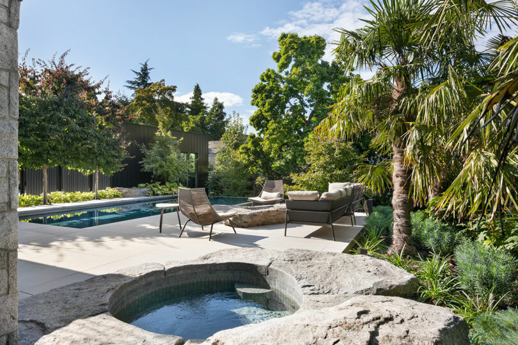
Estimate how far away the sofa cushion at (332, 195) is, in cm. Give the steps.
Endpoints: (320, 198), (341, 194)
Physical size ≈ 37.7 cm
Size in the image = √((341 - 320)² + (198 - 194)²) = 21 px
Focal length ≈ 310 px
Distance = focal length · physical size / size in the image = 310 · 37.7 / 21 = 556.5 cm
